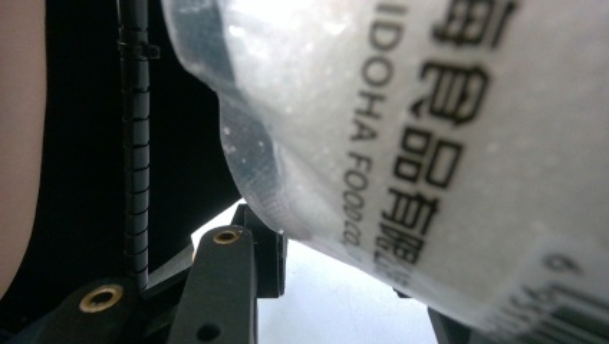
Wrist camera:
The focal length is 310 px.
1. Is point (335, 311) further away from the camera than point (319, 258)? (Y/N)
N.
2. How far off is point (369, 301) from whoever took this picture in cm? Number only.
23.9
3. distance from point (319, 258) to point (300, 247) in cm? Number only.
2.6
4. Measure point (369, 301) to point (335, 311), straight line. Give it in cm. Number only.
2.9
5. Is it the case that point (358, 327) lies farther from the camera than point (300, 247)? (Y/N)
N.
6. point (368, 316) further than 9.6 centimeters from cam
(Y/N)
Y.
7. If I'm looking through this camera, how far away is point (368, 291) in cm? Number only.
24.5
